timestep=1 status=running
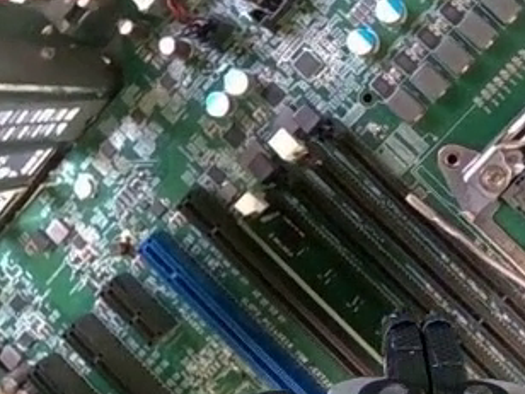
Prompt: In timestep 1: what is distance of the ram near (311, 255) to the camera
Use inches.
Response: 8.3 inches

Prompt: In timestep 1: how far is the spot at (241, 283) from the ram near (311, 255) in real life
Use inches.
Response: 1.2 inches

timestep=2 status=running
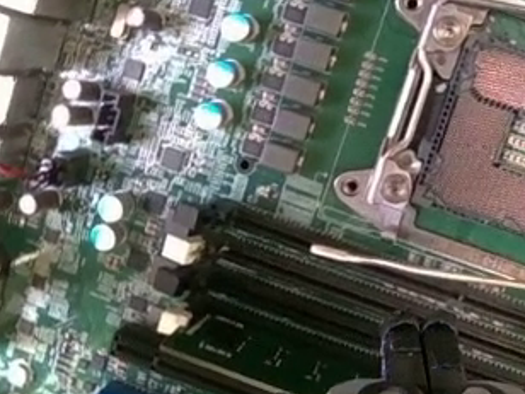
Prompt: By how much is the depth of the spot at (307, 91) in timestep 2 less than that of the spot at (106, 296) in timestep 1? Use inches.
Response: 1.7 inches

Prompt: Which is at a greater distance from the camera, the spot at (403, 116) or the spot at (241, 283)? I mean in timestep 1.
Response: the spot at (241, 283)

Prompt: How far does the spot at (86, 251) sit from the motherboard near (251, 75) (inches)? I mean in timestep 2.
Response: 3.0 inches

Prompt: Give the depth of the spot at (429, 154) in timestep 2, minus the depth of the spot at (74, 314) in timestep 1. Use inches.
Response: -2.5 inches

